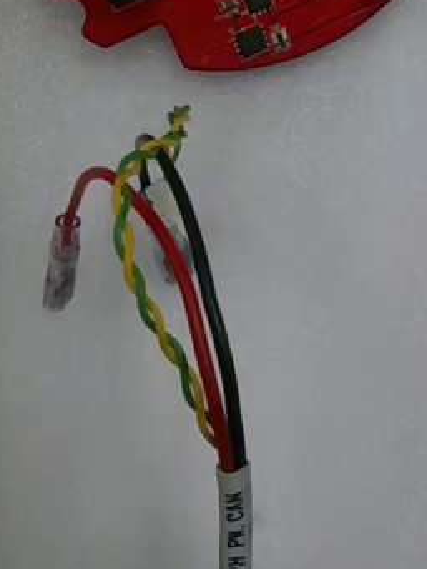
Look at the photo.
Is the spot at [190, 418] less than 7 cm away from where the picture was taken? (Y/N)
N.
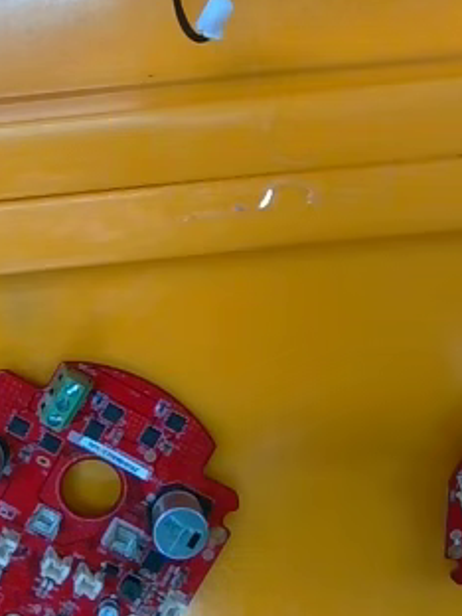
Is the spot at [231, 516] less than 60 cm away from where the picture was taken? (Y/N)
Y.
